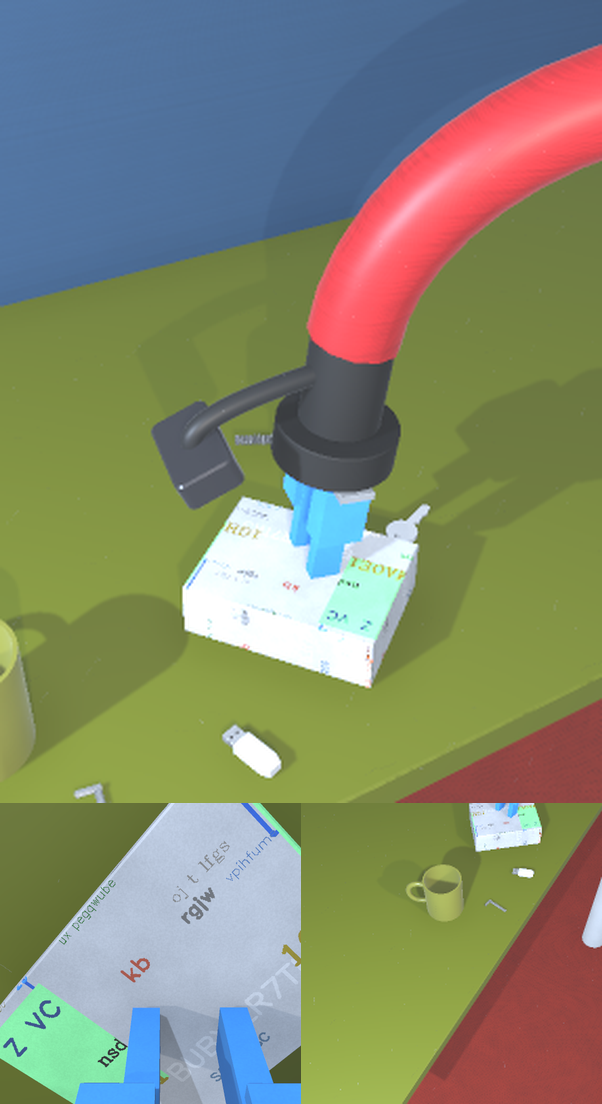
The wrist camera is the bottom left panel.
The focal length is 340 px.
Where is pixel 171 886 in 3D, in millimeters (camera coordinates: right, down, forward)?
(7, -23, 117)

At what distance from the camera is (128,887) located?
0.12 m

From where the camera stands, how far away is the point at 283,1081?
8.05 inches

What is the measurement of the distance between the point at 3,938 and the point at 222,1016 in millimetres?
114

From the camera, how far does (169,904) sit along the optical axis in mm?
120

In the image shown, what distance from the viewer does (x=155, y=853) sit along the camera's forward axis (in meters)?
0.11

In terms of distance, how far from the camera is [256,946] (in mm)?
125

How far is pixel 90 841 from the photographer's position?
0.15 metres

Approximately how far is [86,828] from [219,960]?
0.08 m

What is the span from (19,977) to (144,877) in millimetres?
99

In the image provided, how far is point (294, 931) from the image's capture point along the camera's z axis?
4.84 inches

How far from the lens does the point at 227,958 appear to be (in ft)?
0.42

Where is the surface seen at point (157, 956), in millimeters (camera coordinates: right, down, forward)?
(3, 1, 127)

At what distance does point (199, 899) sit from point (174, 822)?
27 millimetres

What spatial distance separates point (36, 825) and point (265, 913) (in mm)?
105

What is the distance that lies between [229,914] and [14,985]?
0.394 feet

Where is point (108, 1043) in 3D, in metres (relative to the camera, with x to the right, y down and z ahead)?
(-0.017, 0.037, 0.142)

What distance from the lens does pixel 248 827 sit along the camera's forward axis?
11.0 centimetres
